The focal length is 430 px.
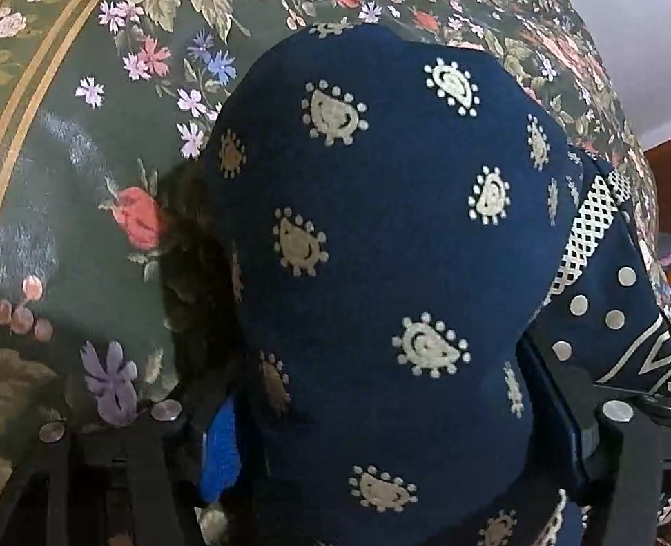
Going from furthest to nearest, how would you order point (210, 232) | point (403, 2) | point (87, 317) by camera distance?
1. point (403, 2)
2. point (210, 232)
3. point (87, 317)

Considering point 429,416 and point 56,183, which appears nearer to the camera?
point 429,416

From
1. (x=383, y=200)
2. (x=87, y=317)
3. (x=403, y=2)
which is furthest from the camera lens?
(x=403, y=2)

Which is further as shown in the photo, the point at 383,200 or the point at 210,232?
the point at 210,232

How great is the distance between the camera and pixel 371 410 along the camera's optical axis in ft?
0.219

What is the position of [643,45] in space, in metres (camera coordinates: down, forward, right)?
(-0.966, 1.289, 1.331)

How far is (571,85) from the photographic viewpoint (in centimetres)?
29.1

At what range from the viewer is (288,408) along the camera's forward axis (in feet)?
0.244

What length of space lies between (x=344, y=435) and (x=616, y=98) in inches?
25.23

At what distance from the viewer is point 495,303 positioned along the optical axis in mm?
66

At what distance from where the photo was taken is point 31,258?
0.080 m

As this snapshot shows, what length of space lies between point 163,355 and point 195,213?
42 millimetres

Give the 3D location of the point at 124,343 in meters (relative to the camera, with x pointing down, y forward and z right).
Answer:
(0.018, 0.093, -0.051)

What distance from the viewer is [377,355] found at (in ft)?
0.215

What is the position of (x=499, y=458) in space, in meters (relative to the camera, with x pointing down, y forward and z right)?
(0.033, 0.065, 0.027)

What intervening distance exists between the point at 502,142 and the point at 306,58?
36 mm

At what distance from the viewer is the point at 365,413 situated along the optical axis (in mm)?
67

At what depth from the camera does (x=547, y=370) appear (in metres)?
0.075

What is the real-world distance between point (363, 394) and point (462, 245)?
0.029 meters

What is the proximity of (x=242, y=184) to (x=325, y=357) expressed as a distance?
3.4 cm

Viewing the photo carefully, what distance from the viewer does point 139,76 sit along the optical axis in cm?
11.3

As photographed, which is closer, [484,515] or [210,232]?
[484,515]

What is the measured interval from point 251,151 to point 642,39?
2018 mm
